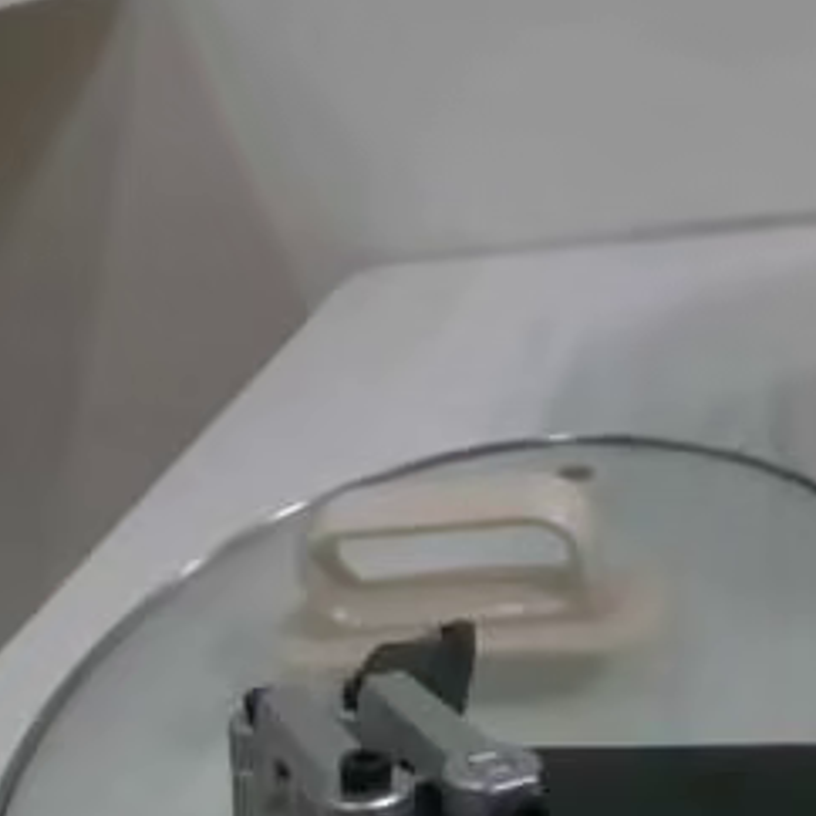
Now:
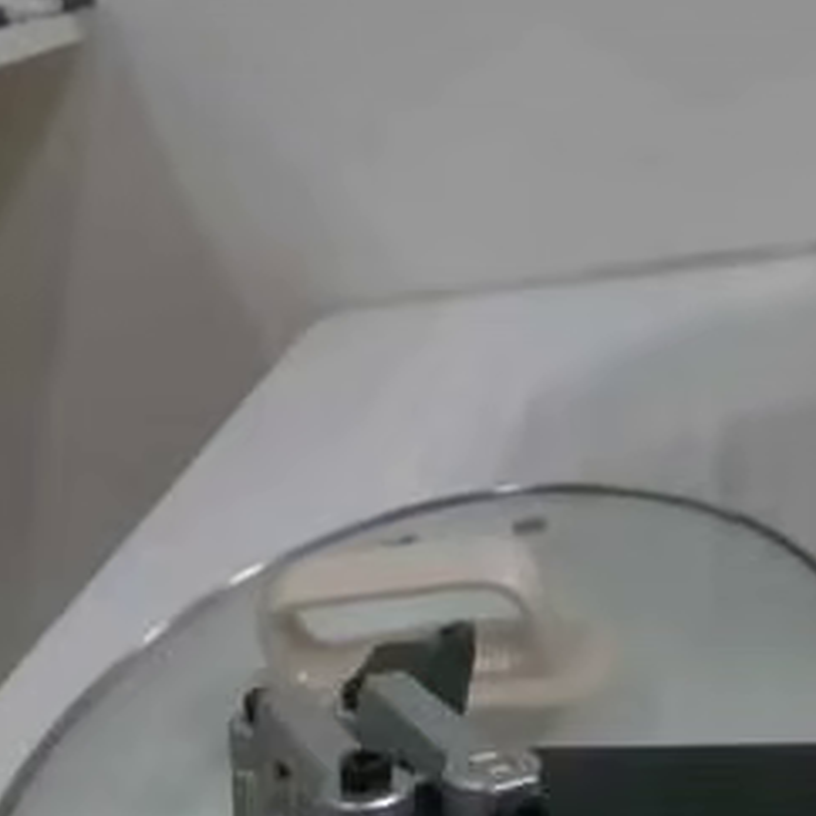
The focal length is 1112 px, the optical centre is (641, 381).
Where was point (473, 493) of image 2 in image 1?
[520, 441]
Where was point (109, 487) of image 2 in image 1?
[143, 433]
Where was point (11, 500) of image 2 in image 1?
[46, 443]
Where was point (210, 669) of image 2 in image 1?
[247, 602]
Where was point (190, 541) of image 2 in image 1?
[227, 480]
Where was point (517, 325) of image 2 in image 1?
[560, 280]
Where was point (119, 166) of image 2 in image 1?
[164, 108]
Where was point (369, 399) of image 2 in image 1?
[409, 348]
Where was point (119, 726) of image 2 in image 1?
[153, 658]
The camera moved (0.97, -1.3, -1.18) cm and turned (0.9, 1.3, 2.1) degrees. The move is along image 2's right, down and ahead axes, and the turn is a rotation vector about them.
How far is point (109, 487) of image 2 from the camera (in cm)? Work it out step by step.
Match in image 1: (143, 433)
Lens distortion: small
Without the rotation = (143, 433) rotated by (-0.9, -1.3, -2.1) degrees = (114, 470)
Disparity in y = 470 - 487 = -17 px
Pixels from centre = 470 - 381 = 89 px
Depth = (focal length * move down - pixels from centre * move ahead) / disparity = (1112 * (-1.3) - 89 * (-1.18)) / (-17) = (-1445.6 - (-105.02)) / (-17) = -1340.58 / (-17) = 78.9 cm
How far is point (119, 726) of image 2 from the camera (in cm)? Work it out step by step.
Match in image 1: (153, 658)
Lens distortion: small
Without the rotation = (153, 658) rotated by (-0.9, -1.3, -2.1) degrees = (131, 698)
Disparity in y = 698 - 726 = -28 px
Pixels from centre = 698 - 381 = 317 px
Depth = (focal length * move down - pixels from centre * move ahead) / disparity = (1112 * (-1.3) - 317 * (-1.18)) / (-28) = (-1445.6 - (-374.06)) / (-28) = -1071.54 / (-28) = 38.3 cm
